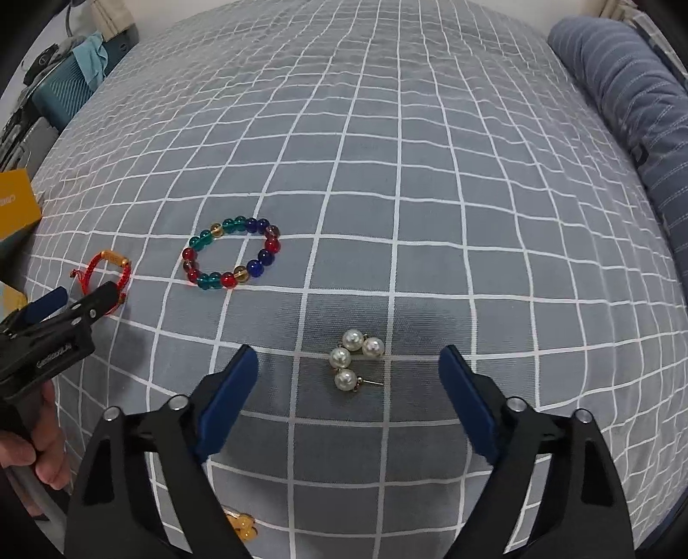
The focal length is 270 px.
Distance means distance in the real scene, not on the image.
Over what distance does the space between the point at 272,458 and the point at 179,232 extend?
169mm

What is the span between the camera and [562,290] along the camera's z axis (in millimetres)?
149

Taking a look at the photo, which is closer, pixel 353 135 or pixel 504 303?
pixel 504 303

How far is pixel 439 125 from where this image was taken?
220 millimetres

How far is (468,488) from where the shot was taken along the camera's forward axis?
105 mm

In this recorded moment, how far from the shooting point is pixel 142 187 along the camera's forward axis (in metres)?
0.192

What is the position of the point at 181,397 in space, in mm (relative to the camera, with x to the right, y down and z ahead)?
(-56, 39, 68)

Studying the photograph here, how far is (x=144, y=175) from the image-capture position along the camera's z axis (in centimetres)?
20.0

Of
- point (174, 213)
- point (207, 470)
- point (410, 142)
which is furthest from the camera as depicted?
point (410, 142)

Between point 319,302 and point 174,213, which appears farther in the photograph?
point 174,213

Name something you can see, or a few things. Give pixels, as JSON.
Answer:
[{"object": "striped blue pillow", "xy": [636, 111]}, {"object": "red bracelet", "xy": [109, 275]}]

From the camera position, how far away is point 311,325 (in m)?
0.143

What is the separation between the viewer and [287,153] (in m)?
0.199

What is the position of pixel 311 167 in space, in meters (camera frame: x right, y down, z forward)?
(-0.031, -0.088, 0.192)

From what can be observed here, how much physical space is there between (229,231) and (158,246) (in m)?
0.066

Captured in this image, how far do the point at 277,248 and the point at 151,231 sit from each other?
0.122 m

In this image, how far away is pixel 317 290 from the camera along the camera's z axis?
0.151 metres

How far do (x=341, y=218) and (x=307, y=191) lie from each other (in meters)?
0.036
